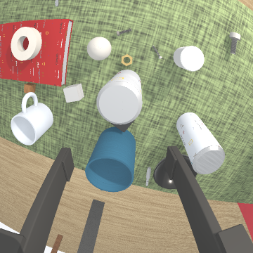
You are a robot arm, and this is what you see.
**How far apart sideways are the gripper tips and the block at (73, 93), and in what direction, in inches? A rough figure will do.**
For the fingers to line up with the block at (73, 93), the hand should shift 3 inches left.

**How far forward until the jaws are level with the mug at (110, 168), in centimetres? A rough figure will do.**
The fingertips would draw even with the mug at (110, 168) after a forward move of 15 centimetres.

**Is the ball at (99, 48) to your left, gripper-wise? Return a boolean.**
True

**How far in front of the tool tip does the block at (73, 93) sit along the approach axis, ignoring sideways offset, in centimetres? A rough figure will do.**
Along the gripper's pointing direction, the block at (73, 93) lies ahead of the fingertips by 17 centimetres.

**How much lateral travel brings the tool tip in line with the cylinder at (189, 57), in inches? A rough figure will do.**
Relative to the jaws, the side-to-side position of the cylinder at (189, 57) is 4 inches right.

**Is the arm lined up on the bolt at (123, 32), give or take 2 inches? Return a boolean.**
False

